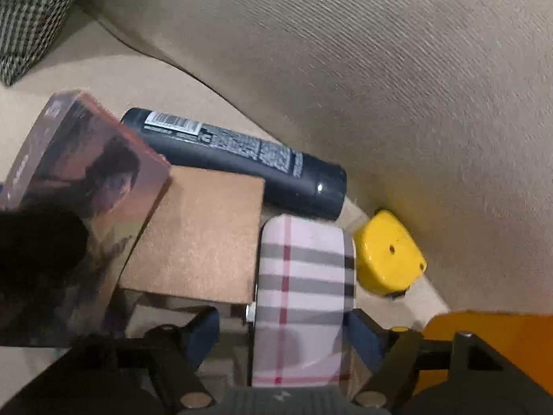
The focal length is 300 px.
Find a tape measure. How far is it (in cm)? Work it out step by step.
Position in the image: (389, 254)
Opposite edges: (358, 229), (410, 287)
Apparent size = sqrt((410 - 358)^2 + (287 - 229)^2) = 78 px
Actual size: about 4.4 cm
Distance from the camera = focal length * actual size / apparent size = 300 * 4.4 / 78 = 16.9 cm
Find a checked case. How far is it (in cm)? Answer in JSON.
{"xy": [305, 294], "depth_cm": 14.1}
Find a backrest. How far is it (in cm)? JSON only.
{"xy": [409, 94], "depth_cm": 10.8}
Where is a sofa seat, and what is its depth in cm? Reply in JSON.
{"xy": [71, 83], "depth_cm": 15.1}
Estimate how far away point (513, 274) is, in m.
0.13
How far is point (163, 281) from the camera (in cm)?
11.0
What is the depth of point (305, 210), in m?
0.16
